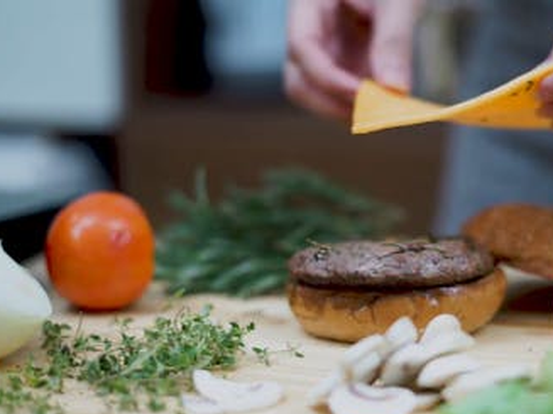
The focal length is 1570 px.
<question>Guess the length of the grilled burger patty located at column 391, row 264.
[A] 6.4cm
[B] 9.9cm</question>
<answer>B</answer>
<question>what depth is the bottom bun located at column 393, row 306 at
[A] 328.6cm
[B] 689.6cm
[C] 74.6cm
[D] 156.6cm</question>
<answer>C</answer>
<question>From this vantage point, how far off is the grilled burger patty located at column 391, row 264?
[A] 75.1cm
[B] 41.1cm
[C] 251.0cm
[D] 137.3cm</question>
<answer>A</answer>
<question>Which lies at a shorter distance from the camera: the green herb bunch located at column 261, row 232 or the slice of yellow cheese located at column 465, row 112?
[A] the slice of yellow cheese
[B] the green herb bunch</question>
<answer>A</answer>
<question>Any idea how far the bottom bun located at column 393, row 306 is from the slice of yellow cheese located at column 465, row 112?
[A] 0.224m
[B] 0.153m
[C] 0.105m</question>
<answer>C</answer>
